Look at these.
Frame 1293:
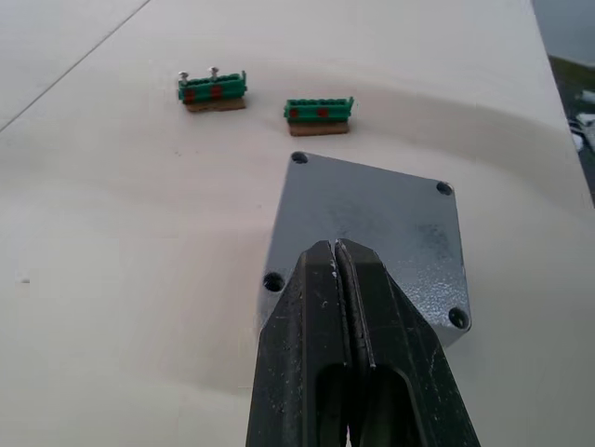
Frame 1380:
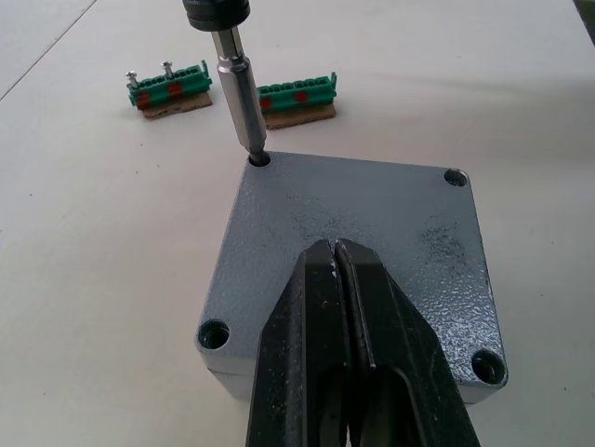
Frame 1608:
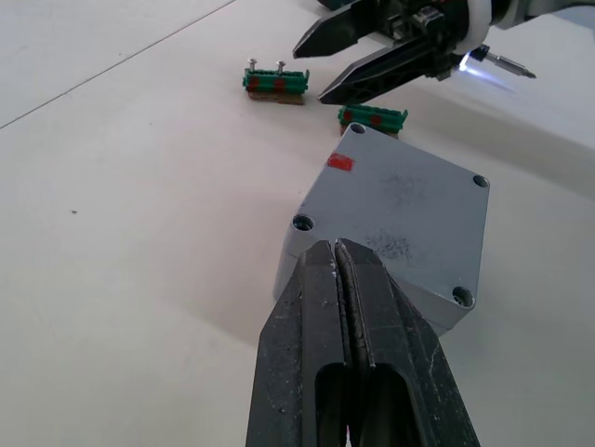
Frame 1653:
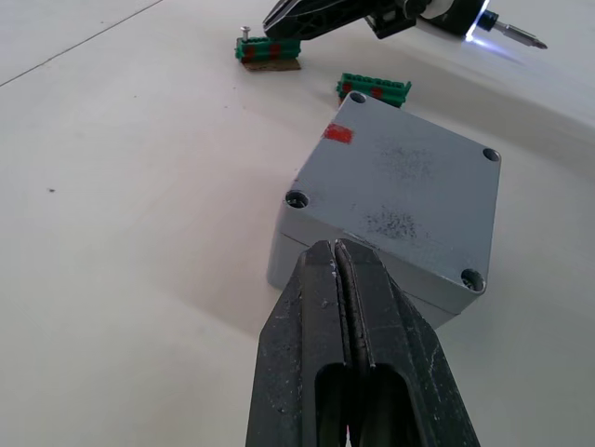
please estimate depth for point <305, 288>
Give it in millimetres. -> Roughly 72 millimetres from the viewpoint.
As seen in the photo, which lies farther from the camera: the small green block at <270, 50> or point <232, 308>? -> The small green block at <270, 50> is further.
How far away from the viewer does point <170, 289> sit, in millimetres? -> Close to 144 millimetres.
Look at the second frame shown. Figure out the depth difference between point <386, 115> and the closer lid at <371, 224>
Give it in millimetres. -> 96 millimetres.
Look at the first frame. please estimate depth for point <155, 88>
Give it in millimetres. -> Close to 250 millimetres.
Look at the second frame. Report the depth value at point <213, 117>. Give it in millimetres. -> That's 210 millimetres.
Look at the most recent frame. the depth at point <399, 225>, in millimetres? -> Somewhere near 118 millimetres.
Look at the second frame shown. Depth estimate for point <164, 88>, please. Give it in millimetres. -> Depth: 204 millimetres.
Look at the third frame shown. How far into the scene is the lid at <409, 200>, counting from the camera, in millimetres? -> I'd say 149 millimetres.
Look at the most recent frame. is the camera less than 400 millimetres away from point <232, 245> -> Yes.
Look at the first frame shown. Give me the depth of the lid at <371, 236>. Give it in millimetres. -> Its depth is about 135 millimetres.
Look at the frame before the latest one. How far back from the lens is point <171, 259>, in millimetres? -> Close to 164 millimetres.
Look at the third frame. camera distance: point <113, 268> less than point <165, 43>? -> Yes.
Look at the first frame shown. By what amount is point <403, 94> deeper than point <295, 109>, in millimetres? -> 46 millimetres behind.
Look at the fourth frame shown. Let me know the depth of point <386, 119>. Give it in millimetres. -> Maybe 151 millimetres.
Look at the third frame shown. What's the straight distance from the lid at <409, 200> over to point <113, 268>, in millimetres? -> Looks like 128 millimetres.
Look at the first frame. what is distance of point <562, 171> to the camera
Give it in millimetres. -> 250 millimetres.
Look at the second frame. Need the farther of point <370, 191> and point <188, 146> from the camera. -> I'd go with point <188, 146>.
